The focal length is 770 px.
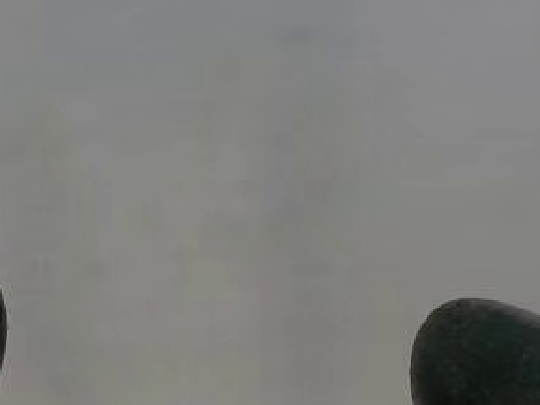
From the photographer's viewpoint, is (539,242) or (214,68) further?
(539,242)

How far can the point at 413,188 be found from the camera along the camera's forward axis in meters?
0.848

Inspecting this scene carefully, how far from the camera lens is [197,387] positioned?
0.882 metres

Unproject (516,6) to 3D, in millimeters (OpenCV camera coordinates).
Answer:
(238, -191, 805)

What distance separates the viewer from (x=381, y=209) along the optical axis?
84.9cm

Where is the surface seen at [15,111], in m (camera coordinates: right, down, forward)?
(-0.248, -0.090, 0.725)

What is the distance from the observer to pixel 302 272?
85.4cm

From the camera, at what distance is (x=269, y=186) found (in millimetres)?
805

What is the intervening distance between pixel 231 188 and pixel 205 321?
15.9 centimetres

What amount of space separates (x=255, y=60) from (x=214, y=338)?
0.311 meters

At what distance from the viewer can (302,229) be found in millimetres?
833

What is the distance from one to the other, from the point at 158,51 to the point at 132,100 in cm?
5.3

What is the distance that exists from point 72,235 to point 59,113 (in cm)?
12.6

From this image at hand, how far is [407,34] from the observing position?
0.785 m

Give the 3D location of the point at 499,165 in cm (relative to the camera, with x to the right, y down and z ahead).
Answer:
(24.4, -3.8, 86.5)

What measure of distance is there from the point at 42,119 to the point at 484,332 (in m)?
0.690

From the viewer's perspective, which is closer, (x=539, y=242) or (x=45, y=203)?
(x=45, y=203)

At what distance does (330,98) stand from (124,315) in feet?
1.036

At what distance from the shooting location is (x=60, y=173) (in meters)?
0.748

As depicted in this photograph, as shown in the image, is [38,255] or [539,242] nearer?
[38,255]

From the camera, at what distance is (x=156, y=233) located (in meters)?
0.791
